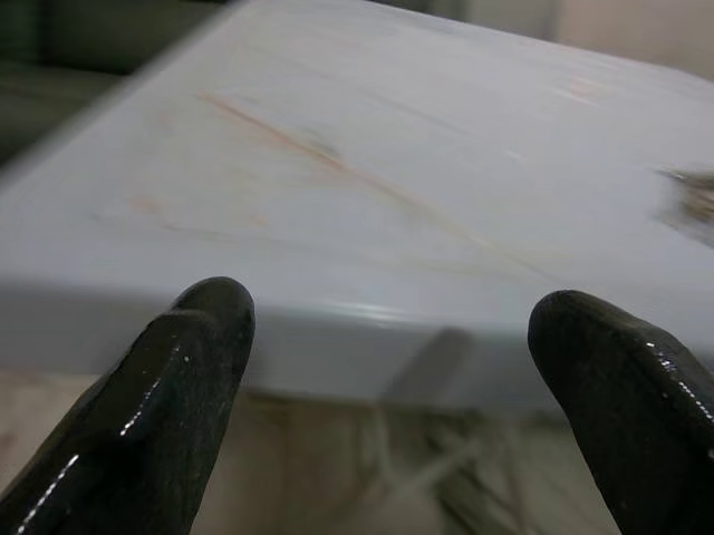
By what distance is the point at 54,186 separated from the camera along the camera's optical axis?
0.554ft

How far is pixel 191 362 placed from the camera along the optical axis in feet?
0.222

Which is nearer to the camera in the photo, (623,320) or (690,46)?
(623,320)

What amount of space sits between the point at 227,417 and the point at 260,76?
336 millimetres

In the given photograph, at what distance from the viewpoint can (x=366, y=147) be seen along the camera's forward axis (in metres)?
0.281

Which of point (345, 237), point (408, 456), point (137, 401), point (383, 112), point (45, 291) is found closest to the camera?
point (137, 401)

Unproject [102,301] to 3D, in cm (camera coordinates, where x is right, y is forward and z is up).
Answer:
(-7.9, 13.9, -1.0)

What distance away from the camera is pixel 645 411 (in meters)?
0.066

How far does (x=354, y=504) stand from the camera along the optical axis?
0.854 m

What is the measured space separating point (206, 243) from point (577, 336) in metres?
0.124

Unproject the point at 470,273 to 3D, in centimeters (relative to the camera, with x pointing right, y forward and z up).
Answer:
(4.4, 18.0, -0.2)

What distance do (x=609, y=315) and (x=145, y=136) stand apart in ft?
0.732

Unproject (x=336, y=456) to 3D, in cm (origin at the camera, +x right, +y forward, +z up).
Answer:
(-4.6, 88.7, -37.0)

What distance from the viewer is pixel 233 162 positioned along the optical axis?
22.6cm

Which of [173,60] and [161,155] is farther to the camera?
[173,60]

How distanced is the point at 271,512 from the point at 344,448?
17.3cm

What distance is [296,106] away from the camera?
31.6cm

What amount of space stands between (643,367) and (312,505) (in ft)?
2.940

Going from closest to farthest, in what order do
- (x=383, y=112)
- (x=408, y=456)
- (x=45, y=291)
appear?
(x=45, y=291), (x=383, y=112), (x=408, y=456)

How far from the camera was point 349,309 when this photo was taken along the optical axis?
0.154m

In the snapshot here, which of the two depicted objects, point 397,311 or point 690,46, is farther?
point 690,46

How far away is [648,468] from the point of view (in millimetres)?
66
